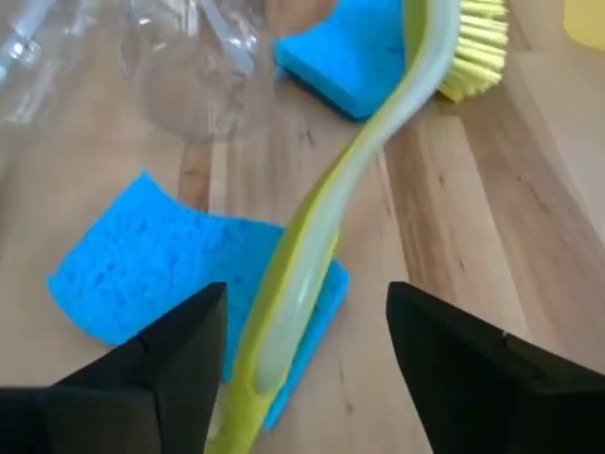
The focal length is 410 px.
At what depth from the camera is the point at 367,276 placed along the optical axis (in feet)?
0.580

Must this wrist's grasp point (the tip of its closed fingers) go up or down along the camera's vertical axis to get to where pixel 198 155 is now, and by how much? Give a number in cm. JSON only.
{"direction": "up", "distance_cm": 5.5}

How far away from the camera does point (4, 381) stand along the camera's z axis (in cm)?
15.1

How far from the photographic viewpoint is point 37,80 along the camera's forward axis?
0.206 metres

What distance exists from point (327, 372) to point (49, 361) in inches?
4.32

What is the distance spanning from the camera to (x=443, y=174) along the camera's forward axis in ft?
0.670

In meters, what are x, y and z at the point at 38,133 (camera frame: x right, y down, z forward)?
(-0.144, -0.051, 0.213)

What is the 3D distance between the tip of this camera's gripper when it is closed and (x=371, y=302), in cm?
6.8

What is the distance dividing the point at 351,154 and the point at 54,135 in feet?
0.531

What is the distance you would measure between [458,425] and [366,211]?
12.5 centimetres

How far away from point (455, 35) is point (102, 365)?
208 millimetres

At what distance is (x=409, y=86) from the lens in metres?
0.191

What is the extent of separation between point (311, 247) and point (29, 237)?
0.447 ft

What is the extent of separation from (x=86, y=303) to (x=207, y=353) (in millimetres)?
93

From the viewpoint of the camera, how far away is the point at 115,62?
0.791 ft

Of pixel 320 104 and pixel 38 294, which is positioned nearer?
pixel 38 294

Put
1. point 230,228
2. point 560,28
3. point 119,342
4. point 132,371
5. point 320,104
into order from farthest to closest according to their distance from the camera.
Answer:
point 560,28
point 320,104
point 230,228
point 119,342
point 132,371

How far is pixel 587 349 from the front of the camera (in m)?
0.164

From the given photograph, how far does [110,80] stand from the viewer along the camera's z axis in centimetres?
23.4

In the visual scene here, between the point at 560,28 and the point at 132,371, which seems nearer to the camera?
the point at 132,371

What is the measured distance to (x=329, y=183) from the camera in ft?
0.509

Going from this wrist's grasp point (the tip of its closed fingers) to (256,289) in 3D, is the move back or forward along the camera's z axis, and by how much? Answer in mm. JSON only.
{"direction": "forward", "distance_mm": 44}

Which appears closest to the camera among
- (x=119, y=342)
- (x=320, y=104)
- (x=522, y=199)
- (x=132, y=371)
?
(x=132, y=371)

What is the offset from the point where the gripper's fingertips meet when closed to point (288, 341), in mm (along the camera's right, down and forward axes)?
(-8, 18, 22)

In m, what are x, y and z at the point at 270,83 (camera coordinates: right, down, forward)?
(-0.019, -0.082, 0.233)

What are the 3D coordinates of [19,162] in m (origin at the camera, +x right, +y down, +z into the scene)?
(-0.148, -0.034, 0.203)

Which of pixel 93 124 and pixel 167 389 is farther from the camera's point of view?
pixel 93 124
